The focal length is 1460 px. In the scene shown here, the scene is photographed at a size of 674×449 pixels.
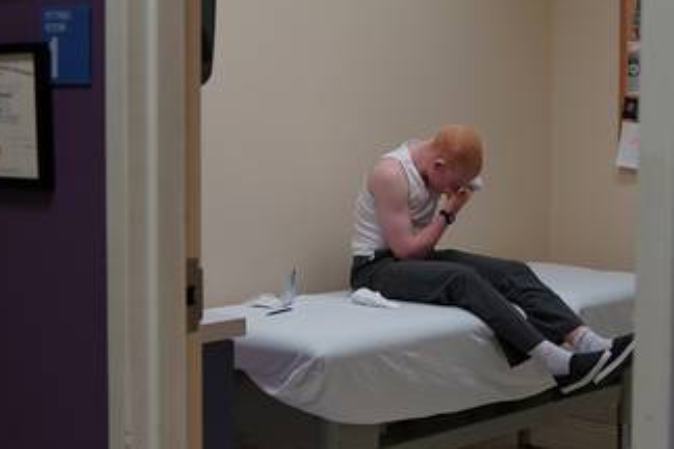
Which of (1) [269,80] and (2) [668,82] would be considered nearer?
(2) [668,82]

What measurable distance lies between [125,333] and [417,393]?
2193 mm

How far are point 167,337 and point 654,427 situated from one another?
2.75 feet

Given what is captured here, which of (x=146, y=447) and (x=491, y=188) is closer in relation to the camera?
(x=146, y=447)

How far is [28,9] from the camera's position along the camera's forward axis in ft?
7.44

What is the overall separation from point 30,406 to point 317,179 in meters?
2.69

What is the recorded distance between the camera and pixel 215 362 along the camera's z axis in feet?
9.50

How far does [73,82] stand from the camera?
2.20 metres

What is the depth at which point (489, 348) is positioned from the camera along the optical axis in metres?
4.49

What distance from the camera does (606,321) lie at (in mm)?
4982

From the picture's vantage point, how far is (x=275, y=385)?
4077 millimetres

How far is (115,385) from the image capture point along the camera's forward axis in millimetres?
2167

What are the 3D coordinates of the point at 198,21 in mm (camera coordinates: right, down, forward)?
(-210, -308, 2215)

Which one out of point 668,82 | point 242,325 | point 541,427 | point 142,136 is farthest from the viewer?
point 541,427

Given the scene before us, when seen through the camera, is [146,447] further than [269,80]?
No

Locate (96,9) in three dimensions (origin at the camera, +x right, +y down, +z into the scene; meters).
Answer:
(-0.35, -0.32, 2.16)

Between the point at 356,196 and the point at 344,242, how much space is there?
17 centimetres

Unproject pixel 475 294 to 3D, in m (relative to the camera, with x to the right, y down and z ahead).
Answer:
(0.43, 0.22, 4.55)

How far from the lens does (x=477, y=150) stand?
15.8 ft

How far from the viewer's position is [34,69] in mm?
2251

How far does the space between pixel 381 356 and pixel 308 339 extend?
0.23 m

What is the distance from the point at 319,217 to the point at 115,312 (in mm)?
2848

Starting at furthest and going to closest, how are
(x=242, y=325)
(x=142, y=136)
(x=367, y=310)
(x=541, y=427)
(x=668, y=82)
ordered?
(x=541, y=427) > (x=367, y=310) > (x=242, y=325) > (x=142, y=136) > (x=668, y=82)
